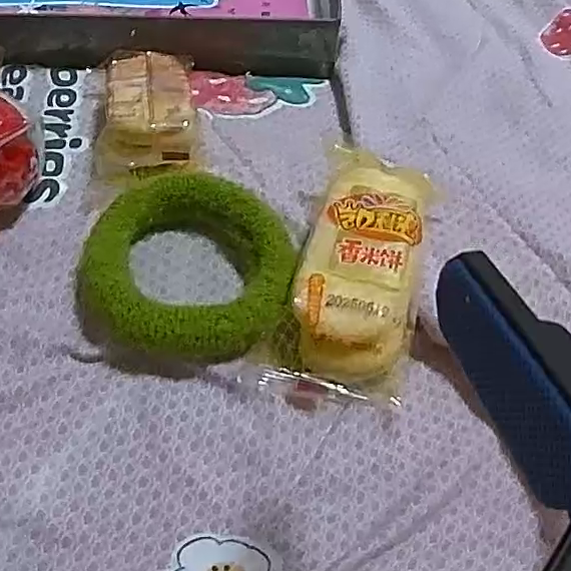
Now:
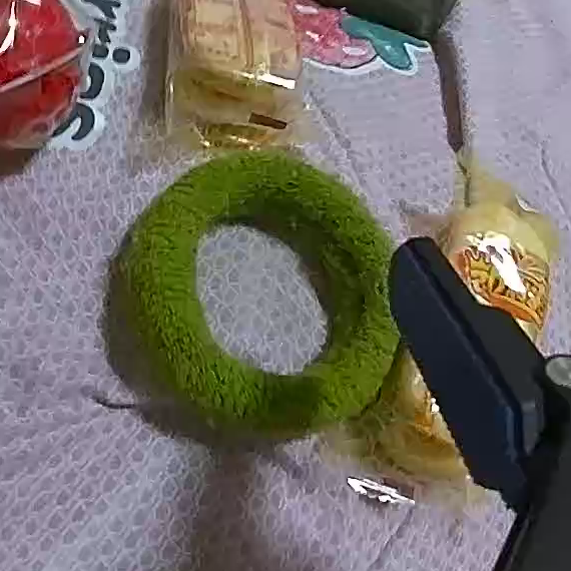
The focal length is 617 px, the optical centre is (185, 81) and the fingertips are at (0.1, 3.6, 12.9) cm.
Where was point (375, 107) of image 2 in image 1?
[275, 134]
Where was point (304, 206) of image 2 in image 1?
[202, 202]
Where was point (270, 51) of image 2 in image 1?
[167, 107]
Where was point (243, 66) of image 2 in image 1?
[147, 121]
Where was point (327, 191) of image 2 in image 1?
[217, 188]
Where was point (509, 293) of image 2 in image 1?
[376, 225]
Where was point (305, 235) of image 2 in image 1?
[212, 224]
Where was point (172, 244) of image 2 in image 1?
[107, 241]
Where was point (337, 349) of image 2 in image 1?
[244, 293]
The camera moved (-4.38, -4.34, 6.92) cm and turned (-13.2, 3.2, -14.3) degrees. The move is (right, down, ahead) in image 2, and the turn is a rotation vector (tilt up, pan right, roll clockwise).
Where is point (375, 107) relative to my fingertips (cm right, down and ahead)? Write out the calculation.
Same point in image 1: (275, 134)
Lens distortion: small
Without the rotation = (275, 134) rotated by (13.2, -3.2, 14.3) degrees = (242, 9)
Disparity in x = 242 - 375 = -133 px
Pixels from centre = 242 - 185 = 57 px
Depth = (focal length * move right - pixels from centre * move ahead) / disparity = (617 * (-4.38) - 57 * 6.92) / (-133) = (-2702.46 - 394.44) / (-133) = -3096.9 / (-133) = 23.3 cm
Right of the camera: about 7.4 cm
Down from the camera: about 1.0 cm
Offset = (right, down, depth) - fingertips = (7.4, 1.0, 23.3) - (0.1, 3.6, 12.9) = (7.3, -2.6, 10.4) cm
Is that point where the fingertips would close? no
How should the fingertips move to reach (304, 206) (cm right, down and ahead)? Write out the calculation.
Same point in image 1: (202, 202)
Lens distortion: small
Without the rotation = (202, 202) rotated by (13.2, -3.2, 14.3) degrees = (155, 56)
Disparity in y = 56 - 206 = -150 px
Pixels from centre = 56 - 81 = -25 px
Depth = (focal length * move down - pixels from centre * move ahead) / disparity = (617 * (-4.34) - (-25) * 6.92) / (-150) = (-2677.78 - (-173)) / (-150) = -2504.78 / (-150) = 16.7 cm
Right of the camera = (x - centre x) * depth / focal length = (304 - 185) * 16.7 / 617 = 3.2 cm
Down from the camera = (y - centre y) * depth / focal length = (206 - 81) * 16.7 / 617 = 3.4 cm
Offset = (right, down, depth) - fingertips = (3.2, 3.4, 16.7) - (0.1, 3.6, 12.9) = (3.1, -0.2, 3.8) cm
Is that point where the fingertips would close? no
